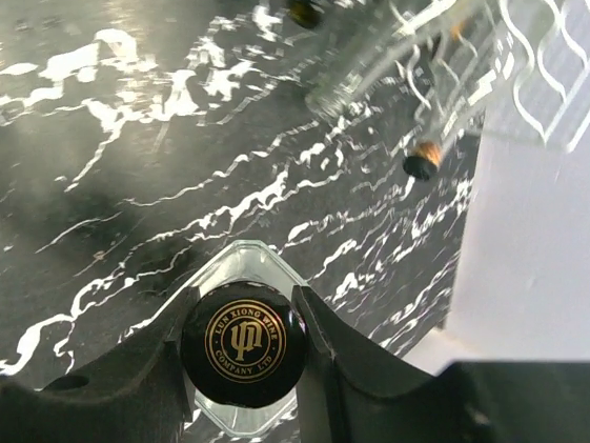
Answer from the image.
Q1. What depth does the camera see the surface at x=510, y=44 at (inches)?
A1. about 16.2 inches

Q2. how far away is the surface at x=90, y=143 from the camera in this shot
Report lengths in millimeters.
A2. about 248 millimeters

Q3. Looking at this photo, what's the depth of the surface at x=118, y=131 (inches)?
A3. about 10.1 inches

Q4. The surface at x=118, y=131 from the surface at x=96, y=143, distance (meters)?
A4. about 0.015 meters

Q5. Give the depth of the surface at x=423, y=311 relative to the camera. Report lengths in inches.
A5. about 28.6 inches

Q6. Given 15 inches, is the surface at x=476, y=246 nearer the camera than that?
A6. no

